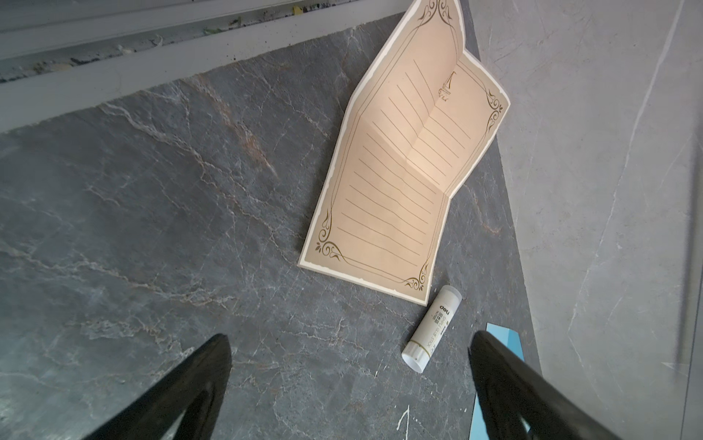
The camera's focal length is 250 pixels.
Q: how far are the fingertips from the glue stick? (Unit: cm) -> 19.8 centimeters
